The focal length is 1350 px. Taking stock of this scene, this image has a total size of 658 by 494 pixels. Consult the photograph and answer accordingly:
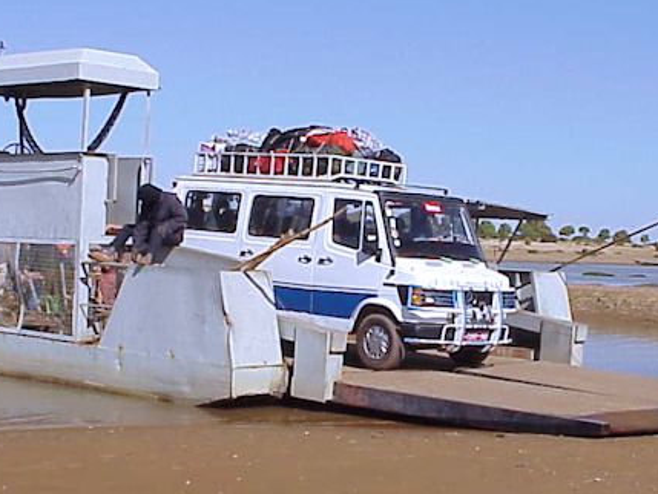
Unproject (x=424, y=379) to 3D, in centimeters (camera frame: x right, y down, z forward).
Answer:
(95, 132, 1348)

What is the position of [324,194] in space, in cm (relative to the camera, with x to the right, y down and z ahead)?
(-5, -57, 1467)

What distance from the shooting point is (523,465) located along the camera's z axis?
9.94 metres

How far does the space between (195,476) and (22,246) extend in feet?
23.0

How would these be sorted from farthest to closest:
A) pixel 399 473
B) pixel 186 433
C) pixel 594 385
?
pixel 594 385, pixel 186 433, pixel 399 473

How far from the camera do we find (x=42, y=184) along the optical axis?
1565 cm

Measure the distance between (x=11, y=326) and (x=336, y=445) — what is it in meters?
6.28

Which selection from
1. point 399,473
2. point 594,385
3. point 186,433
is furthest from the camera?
point 594,385

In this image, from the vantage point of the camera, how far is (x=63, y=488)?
353 inches

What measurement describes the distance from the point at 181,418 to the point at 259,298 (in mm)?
1400

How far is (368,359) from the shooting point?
564 inches

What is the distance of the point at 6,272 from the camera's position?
634 inches

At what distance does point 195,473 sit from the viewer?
31.5ft

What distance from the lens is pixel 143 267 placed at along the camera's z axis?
14.1 metres

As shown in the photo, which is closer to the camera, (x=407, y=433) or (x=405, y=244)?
(x=407, y=433)

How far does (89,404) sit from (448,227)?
431cm

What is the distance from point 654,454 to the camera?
10506mm

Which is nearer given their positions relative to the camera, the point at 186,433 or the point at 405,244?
the point at 186,433

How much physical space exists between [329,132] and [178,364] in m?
3.77

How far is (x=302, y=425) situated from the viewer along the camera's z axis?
12.5 m

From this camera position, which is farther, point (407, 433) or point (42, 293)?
point (42, 293)

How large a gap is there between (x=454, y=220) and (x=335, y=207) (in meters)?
1.42

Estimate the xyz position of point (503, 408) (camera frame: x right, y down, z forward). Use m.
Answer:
(1.54, 1.42, 11.86)
